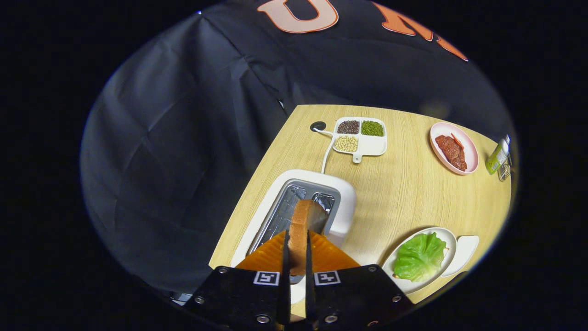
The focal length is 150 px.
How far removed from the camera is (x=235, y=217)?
41.4 cm

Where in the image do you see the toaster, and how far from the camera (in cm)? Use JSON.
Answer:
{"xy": [340, 193], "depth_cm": 17.0}

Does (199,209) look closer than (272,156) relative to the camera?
No

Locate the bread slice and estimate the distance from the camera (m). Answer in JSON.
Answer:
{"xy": [301, 234], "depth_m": 0.114}

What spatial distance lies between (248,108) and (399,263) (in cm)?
89.6

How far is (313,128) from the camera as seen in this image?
50.0 centimetres

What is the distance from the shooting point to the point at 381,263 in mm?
219

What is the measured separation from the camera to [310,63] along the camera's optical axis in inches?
19.80

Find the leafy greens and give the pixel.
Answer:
[420,256]

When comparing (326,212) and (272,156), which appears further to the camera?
(272,156)

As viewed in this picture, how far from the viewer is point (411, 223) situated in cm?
24.3

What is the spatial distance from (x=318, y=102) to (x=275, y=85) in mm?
260

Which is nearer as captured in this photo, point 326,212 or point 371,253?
point 326,212

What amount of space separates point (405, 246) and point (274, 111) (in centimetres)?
89.3

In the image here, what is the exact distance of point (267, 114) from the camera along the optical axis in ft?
2.593

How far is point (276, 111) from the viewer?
80.7 cm

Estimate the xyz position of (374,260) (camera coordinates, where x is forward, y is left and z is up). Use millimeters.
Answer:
(229, -157, -212)

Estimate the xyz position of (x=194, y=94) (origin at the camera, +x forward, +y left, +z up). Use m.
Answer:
(0.481, 0.476, 0.403)

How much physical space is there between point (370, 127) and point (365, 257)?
0.401m

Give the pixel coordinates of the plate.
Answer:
[448,239]

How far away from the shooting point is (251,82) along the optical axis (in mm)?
624
